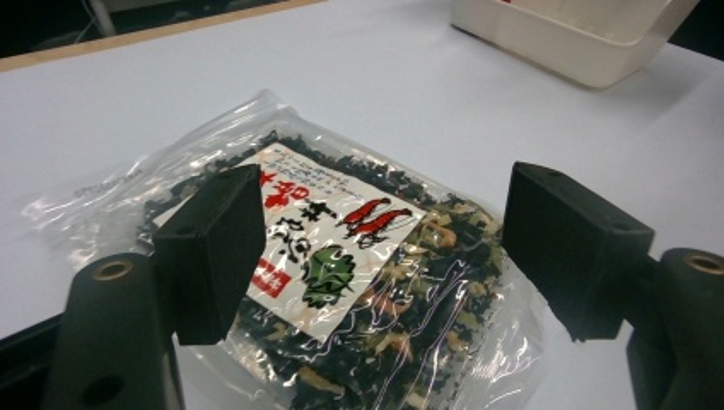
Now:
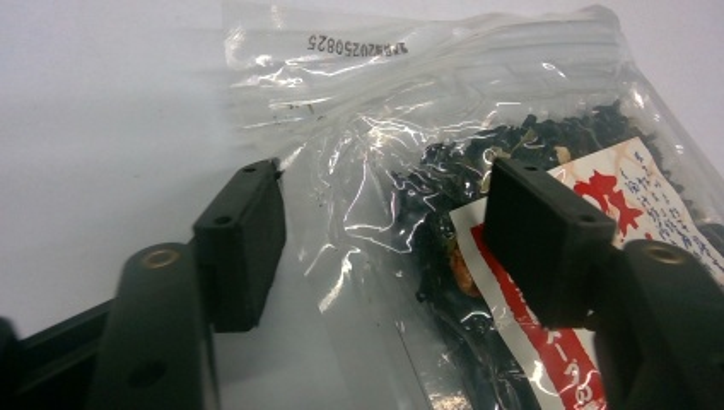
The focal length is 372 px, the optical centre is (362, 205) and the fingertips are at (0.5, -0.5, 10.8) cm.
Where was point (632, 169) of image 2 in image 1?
[272, 158]
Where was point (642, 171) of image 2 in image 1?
[279, 156]
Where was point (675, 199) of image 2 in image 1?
[303, 158]
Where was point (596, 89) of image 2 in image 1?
[260, 132]
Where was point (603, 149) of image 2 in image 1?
[249, 157]
